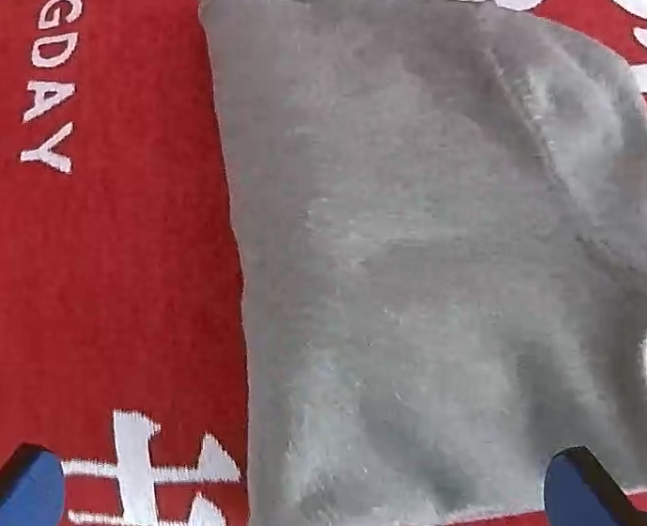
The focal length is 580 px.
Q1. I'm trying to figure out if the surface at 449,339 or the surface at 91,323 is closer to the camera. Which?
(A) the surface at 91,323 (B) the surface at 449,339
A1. B

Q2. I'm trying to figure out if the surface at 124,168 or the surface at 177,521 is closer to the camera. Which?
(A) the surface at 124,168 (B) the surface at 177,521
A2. B

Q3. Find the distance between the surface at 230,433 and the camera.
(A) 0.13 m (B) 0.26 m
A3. B

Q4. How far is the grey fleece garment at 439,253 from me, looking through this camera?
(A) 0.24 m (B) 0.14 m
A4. A

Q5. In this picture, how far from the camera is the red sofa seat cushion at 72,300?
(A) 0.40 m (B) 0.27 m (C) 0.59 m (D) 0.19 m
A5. B

